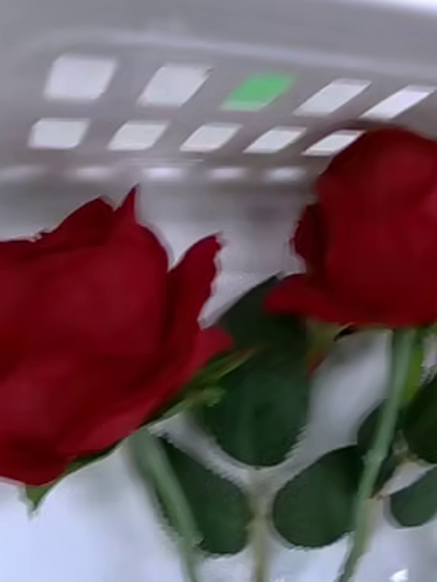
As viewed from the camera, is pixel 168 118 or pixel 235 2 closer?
pixel 235 2

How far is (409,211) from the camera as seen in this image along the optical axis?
0.19m

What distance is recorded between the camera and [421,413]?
0.21 metres

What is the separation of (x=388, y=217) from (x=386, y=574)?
0.557 ft

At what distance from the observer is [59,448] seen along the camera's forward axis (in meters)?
0.17

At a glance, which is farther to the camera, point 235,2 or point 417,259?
point 417,259

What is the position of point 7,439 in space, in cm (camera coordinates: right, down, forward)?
(-5.4, 3.8, 16.5)

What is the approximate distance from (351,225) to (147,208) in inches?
3.13

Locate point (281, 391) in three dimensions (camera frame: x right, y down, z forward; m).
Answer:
(0.021, 0.034, 0.211)

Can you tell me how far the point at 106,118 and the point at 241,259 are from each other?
8.4cm

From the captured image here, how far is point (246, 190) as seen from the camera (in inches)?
10.01

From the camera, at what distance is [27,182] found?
0.727 feet

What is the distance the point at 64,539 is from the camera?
0.724ft

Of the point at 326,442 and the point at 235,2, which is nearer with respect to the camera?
the point at 235,2

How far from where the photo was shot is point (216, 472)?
0.719 ft

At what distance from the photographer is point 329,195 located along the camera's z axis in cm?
20.8

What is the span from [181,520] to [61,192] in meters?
0.12

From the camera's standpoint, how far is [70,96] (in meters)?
0.17

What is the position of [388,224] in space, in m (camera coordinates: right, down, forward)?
(0.054, -0.021, 0.195)

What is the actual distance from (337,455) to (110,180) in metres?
0.13
